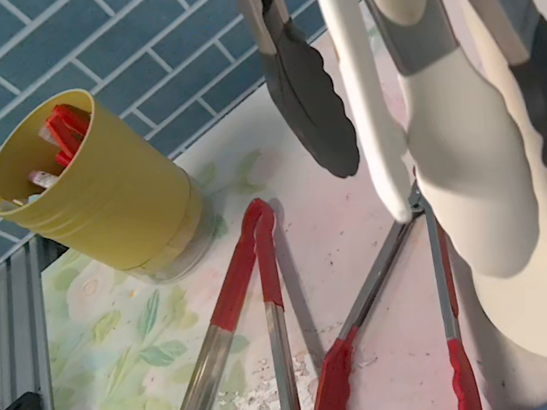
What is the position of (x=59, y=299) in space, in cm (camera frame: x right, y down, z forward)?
(-23.1, 10.0, 63.6)

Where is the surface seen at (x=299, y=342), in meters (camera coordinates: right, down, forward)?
(0.025, 0.110, 0.425)

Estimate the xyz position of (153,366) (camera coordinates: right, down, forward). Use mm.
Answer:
(-107, 144, 508)

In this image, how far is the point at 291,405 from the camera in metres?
0.36

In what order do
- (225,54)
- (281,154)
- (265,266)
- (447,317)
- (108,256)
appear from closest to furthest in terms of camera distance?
(447,317)
(265,266)
(108,256)
(281,154)
(225,54)

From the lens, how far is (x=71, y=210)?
1.459 feet

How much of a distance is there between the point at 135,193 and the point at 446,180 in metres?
0.37

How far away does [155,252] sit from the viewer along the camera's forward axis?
506 mm

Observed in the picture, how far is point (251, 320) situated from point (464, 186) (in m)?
0.35

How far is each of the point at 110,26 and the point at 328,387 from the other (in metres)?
0.43

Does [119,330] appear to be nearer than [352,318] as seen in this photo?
No

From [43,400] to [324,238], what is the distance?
1.088 ft

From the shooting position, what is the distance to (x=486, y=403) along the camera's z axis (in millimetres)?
313

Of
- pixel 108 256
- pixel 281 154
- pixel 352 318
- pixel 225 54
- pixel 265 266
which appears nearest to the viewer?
pixel 352 318

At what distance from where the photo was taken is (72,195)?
0.44 m

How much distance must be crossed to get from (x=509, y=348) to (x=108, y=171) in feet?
1.14

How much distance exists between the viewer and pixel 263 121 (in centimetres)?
58.4

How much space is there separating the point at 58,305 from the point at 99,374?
121mm

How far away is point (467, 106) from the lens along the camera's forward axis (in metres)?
0.13

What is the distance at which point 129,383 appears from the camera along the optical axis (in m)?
0.51

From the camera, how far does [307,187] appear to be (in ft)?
1.64

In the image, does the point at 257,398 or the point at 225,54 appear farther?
the point at 225,54

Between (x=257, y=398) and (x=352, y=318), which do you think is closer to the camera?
(x=352, y=318)
